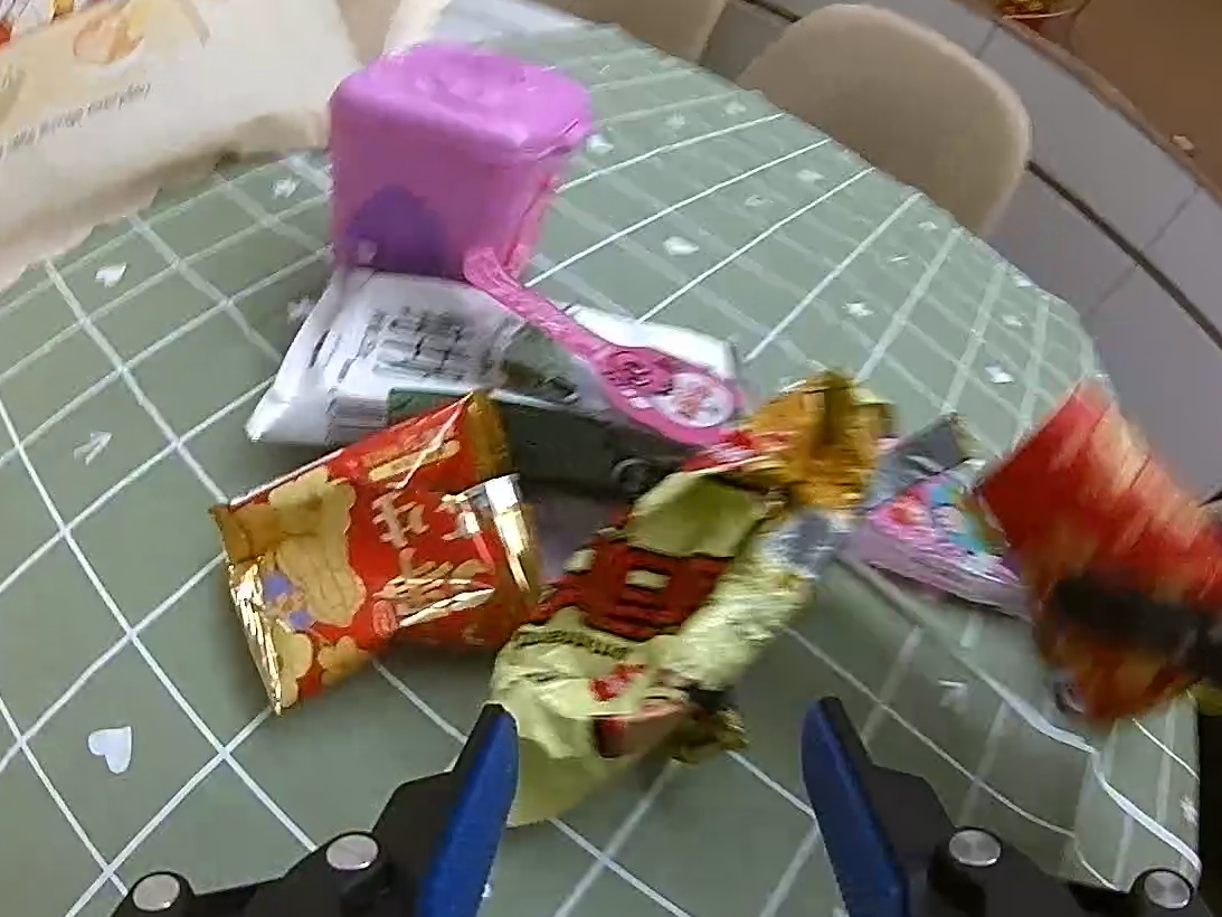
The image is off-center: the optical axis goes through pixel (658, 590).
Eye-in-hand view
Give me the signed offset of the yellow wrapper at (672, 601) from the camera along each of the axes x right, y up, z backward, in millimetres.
4, -11, -166
